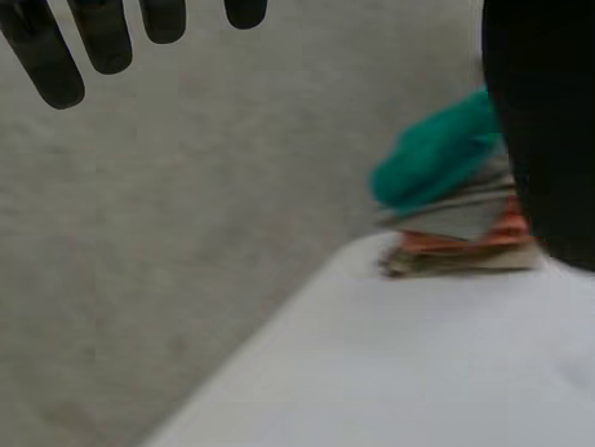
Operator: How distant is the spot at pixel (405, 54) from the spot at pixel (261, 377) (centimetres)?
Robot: ~73.5 centimetres
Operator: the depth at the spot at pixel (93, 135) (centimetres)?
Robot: ~63.4 centimetres
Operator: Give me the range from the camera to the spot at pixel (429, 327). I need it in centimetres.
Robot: ~55.5 centimetres
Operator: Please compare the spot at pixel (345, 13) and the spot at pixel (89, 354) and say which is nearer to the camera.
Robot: The spot at pixel (89, 354)
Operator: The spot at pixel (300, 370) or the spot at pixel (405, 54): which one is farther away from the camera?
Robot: The spot at pixel (405, 54)
